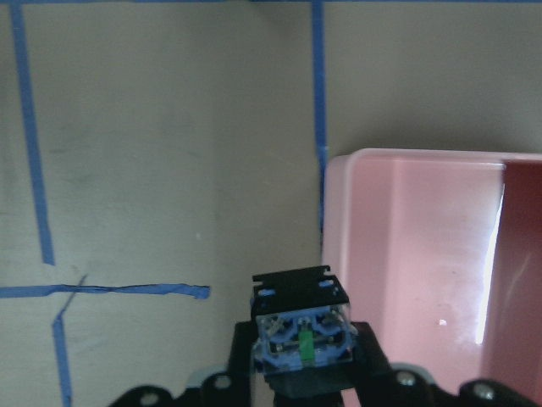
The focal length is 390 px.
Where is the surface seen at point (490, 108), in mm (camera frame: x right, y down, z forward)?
(187, -83, 335)

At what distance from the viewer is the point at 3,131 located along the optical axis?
0.315 m

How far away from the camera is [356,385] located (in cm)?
14.1

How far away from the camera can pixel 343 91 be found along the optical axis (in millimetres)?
326

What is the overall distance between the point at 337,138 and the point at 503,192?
15.7cm

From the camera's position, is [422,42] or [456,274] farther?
[456,274]

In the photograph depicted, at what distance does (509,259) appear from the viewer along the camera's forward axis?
358mm

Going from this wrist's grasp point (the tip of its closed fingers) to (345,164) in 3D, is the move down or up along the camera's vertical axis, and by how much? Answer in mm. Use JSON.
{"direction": "up", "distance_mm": 84}

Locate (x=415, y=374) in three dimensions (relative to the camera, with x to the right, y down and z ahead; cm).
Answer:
(4.1, 4.9, 11.3)

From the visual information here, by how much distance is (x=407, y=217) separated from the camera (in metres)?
0.345

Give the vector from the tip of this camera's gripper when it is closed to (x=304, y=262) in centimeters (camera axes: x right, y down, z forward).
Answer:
(1.6, -0.7, 18.7)

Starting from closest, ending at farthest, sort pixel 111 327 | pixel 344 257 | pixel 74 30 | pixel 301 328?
pixel 301 328
pixel 344 257
pixel 74 30
pixel 111 327

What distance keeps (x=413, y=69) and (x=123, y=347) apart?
347mm

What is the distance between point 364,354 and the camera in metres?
0.132

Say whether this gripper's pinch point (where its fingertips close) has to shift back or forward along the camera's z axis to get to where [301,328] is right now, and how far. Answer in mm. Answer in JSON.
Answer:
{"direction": "back", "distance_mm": 26}

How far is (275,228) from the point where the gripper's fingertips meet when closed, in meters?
0.185

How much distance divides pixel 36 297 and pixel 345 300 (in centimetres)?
30.9

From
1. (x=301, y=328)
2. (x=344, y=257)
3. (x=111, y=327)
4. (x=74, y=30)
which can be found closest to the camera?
(x=301, y=328)

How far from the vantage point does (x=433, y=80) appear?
328mm

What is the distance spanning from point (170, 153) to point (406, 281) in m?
0.235

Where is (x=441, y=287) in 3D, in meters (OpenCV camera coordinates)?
(0.155, 0.076, 0.358)

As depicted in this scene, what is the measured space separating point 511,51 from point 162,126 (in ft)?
0.978

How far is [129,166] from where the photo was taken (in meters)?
0.326

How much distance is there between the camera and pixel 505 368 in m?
0.376

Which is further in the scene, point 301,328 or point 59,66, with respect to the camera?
point 59,66

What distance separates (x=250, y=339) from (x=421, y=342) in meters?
0.278

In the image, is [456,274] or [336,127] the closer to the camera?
[336,127]
